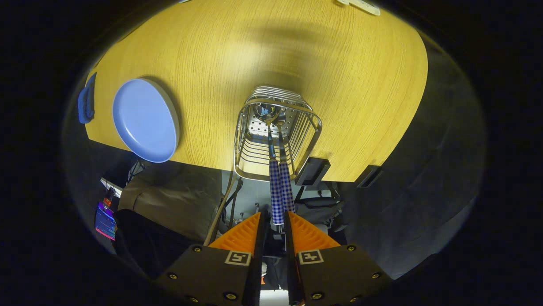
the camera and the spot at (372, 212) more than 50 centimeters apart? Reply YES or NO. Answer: YES.
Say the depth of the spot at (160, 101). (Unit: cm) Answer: 19.8
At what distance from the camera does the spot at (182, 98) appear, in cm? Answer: 20.9
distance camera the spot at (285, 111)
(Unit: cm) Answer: 21.9
